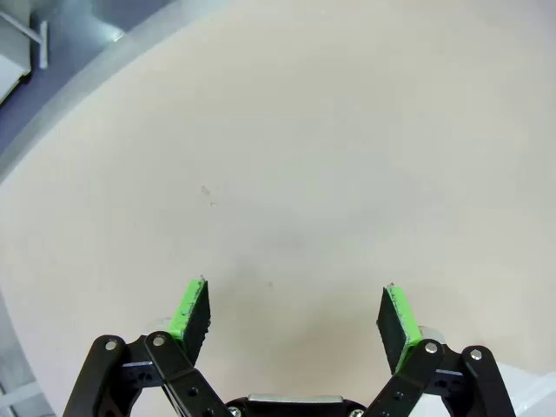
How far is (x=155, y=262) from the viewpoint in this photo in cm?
25.4

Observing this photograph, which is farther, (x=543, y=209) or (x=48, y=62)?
(x=48, y=62)

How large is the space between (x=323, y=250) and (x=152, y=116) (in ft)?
0.64

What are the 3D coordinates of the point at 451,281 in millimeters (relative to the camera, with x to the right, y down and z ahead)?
(136, 54, 218)

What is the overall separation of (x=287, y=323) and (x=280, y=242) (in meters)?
0.06

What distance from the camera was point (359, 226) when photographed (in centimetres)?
23.3

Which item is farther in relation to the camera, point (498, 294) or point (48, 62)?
point (48, 62)

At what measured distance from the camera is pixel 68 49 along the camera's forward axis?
3.693 feet

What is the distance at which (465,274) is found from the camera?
216mm

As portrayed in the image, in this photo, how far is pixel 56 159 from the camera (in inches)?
11.26

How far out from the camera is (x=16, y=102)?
1.16 m

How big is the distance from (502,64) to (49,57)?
5.838 ft

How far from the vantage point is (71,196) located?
276 millimetres

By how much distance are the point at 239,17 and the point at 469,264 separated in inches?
12.14

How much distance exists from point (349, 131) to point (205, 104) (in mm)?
127

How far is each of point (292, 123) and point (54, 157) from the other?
0.871ft

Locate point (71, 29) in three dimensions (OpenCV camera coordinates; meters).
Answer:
(-1.041, -0.924, 1.144)

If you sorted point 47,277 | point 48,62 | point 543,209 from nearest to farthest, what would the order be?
point 543,209 < point 47,277 < point 48,62

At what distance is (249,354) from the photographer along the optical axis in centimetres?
23.5

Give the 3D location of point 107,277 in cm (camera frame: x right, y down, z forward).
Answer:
(-15.9, 6.0, 26.0)

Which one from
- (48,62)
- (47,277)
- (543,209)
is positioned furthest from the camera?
(48,62)

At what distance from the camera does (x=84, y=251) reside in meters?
0.27

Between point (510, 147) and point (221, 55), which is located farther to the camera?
point (221, 55)
